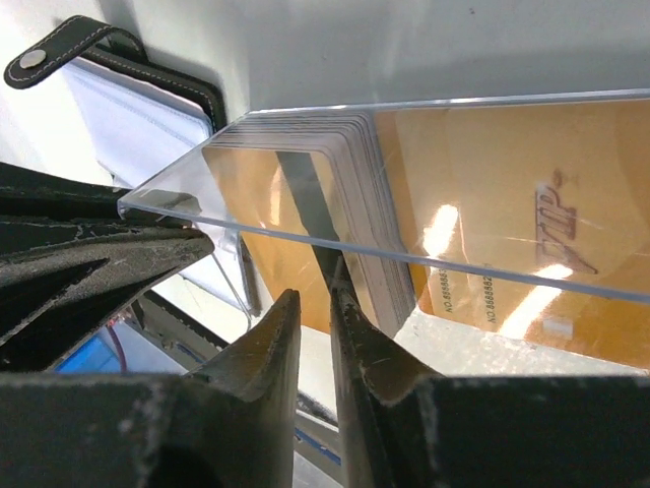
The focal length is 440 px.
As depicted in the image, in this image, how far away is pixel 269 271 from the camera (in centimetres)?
16.6

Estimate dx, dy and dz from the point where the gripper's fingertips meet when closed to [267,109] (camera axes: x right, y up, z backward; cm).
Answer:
(-1.8, 6.7, -1.1)

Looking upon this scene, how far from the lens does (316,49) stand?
13.2 cm

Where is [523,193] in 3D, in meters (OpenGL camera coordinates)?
(0.051, 0.013, -0.114)

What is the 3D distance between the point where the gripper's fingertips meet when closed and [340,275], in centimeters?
1.2

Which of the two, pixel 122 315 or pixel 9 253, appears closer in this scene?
pixel 9 253

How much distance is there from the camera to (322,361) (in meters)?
0.277

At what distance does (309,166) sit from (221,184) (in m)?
0.027

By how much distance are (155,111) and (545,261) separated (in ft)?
0.527

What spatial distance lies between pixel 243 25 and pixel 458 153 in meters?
0.082

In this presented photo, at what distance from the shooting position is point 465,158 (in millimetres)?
118

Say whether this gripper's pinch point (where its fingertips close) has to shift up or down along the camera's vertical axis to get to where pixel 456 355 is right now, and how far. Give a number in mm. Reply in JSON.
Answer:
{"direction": "down", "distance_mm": 31}

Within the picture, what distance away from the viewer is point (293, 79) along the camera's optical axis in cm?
14.5

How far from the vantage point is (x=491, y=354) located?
0.576 ft

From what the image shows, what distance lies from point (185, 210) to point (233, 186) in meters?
0.015

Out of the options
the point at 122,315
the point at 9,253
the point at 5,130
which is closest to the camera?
the point at 9,253

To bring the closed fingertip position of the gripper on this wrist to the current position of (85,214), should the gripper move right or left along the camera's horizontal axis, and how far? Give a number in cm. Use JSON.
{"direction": "left", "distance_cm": 7.0}

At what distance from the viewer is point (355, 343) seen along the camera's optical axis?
3.74 inches

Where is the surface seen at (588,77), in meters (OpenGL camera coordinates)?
(0.059, 0.037, -0.098)

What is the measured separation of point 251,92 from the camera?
0.159 meters

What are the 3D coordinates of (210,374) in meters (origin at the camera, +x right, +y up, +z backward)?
(-0.020, -0.023, -0.076)

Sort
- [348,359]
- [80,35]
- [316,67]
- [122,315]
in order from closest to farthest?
[348,359] < [316,67] < [80,35] < [122,315]

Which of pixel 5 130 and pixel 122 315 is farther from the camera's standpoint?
pixel 122 315

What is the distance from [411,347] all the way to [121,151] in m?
0.178

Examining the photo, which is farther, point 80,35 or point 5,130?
point 5,130

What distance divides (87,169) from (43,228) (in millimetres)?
197

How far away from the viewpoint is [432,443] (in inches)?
1.32
